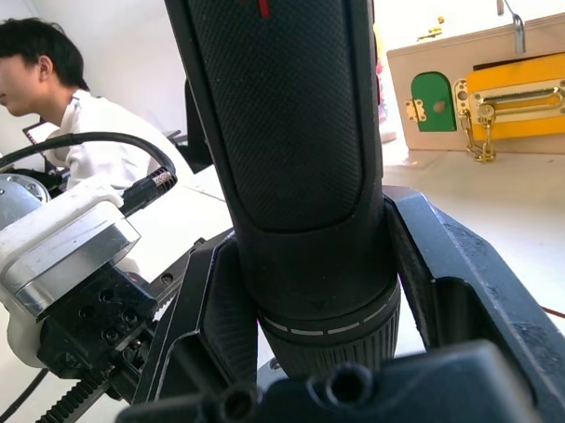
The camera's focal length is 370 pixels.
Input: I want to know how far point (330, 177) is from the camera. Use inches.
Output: ~2.5 in
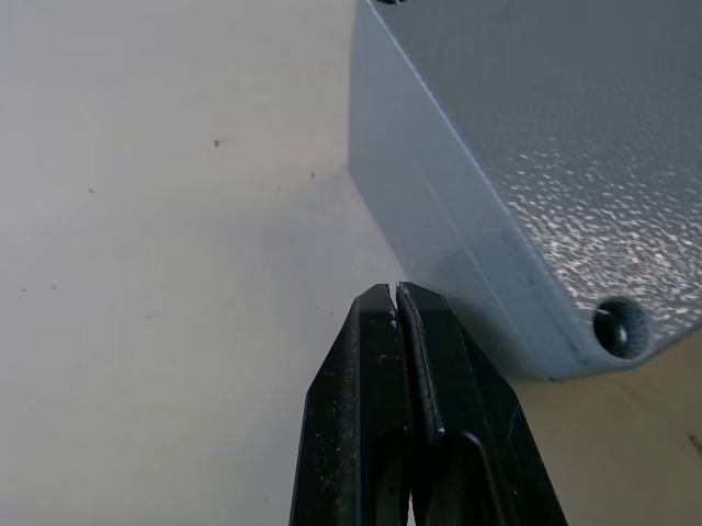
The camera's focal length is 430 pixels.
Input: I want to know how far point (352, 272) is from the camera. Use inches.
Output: ~4.4 in
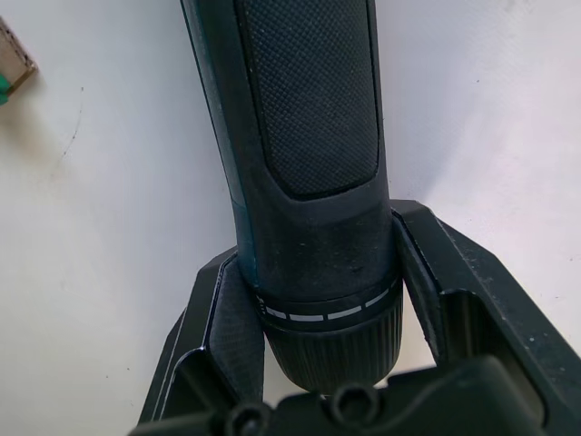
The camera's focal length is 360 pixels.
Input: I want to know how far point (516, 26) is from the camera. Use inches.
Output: ~3.3 in
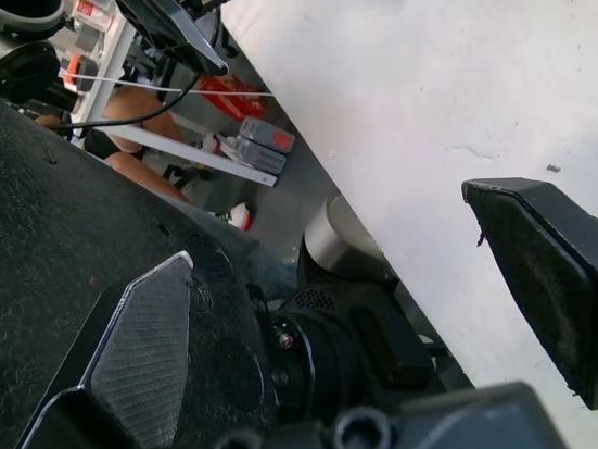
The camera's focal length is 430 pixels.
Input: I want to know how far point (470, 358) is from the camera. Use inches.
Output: ~7.3 in
